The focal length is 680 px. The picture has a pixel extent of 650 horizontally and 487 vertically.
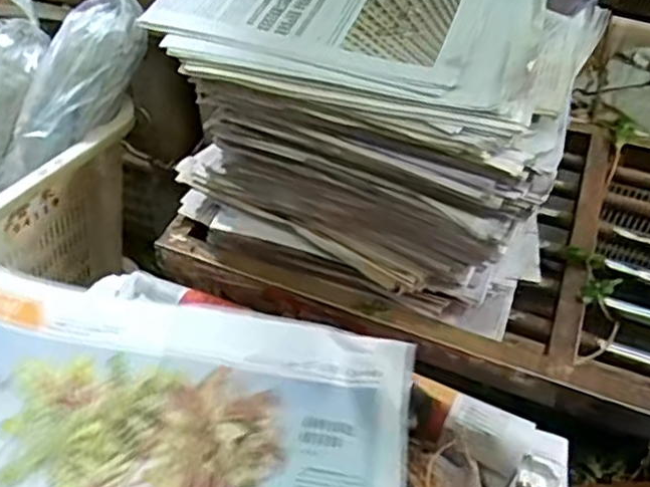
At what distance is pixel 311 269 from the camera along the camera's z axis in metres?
0.709

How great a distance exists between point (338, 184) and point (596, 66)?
3.063 ft

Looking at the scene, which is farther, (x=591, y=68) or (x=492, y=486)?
(x=591, y=68)

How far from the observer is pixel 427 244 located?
621 millimetres

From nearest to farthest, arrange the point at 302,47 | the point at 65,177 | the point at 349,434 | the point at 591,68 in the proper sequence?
the point at 349,434 → the point at 302,47 → the point at 65,177 → the point at 591,68

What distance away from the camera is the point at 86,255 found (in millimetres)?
1077

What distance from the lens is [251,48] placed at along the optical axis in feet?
1.803

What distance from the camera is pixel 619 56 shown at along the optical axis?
1390 millimetres

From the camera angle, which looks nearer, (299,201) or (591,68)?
(299,201)

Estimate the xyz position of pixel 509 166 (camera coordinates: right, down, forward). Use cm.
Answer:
(13.8, -5.9, 51.3)

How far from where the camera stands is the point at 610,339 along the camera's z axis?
68.8 centimetres

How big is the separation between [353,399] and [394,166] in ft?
0.601

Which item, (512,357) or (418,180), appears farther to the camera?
(512,357)

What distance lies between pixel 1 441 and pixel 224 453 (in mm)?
157

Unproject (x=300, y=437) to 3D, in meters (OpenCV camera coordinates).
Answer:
(-0.018, 0.139, 0.498)

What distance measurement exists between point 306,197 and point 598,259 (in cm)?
33.1

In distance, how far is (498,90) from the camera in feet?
1.693

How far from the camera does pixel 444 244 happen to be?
24.21 inches

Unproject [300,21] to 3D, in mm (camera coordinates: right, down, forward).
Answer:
(-21, -192, 576)

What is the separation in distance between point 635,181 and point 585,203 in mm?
108

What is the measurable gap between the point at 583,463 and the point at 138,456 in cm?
117.3

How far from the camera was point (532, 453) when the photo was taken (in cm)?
54.3

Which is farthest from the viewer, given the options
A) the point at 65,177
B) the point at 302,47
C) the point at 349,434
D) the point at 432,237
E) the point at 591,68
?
the point at 591,68
